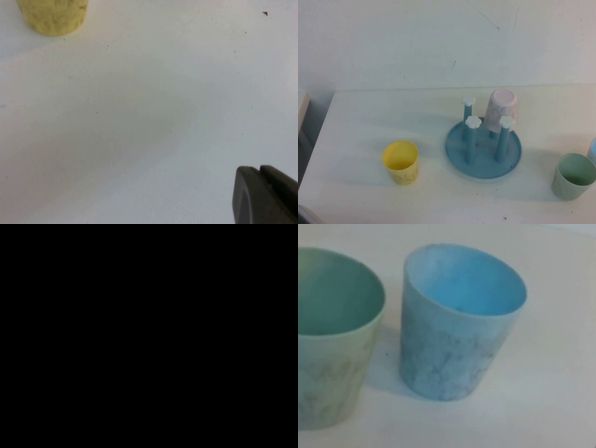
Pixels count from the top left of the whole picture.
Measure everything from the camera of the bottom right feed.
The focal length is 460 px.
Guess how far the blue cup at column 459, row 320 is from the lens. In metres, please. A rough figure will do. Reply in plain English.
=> Its depth is about 0.26 m.
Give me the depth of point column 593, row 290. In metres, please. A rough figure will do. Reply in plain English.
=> 0.49 m.
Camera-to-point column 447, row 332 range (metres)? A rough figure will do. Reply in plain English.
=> I'd estimate 0.27 m.
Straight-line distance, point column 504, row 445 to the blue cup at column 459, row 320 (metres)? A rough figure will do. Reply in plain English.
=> Looks like 0.10 m.
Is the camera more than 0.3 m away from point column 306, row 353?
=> No
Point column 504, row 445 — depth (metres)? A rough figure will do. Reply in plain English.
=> Point column 504, row 445 sits about 0.31 m away.
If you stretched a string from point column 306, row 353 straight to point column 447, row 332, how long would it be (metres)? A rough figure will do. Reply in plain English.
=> Just about 0.08 m.
